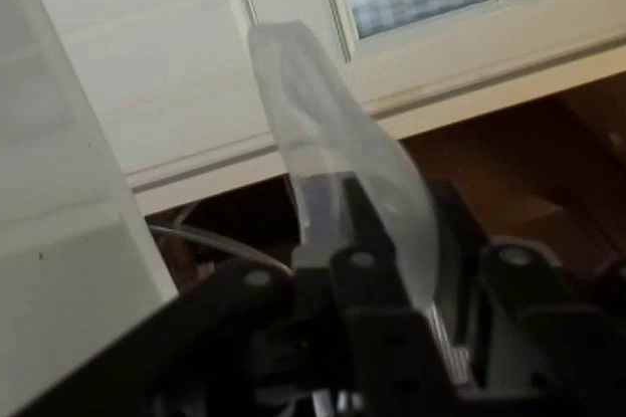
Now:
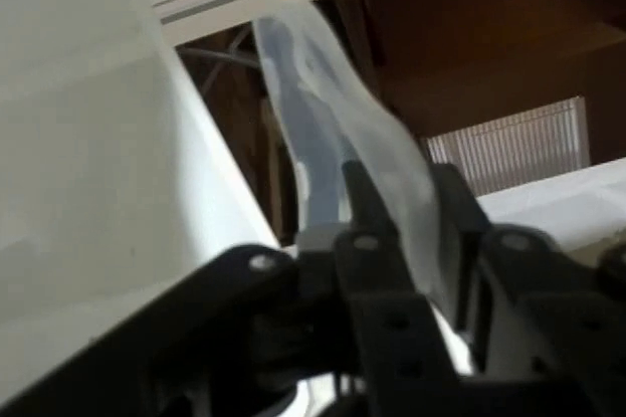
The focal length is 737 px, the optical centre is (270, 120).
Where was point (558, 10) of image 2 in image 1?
[490, 183]
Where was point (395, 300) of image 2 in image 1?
on the gripper
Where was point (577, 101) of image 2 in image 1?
hidden
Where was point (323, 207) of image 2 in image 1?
moved
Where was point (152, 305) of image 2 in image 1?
on the gripper
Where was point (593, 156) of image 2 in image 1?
hidden
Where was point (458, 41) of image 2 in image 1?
hidden
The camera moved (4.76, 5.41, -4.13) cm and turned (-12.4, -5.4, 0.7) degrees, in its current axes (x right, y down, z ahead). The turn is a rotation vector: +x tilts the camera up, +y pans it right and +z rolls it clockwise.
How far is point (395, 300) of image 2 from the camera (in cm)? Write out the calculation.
Match in image 1: it moves with the camera, so can't triangulate
Estimated depth ≈ 10.2 cm
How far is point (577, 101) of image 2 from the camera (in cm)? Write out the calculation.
Match in image 1: hidden, so can't triangulate
Estimated depth ≈ 413.2 cm
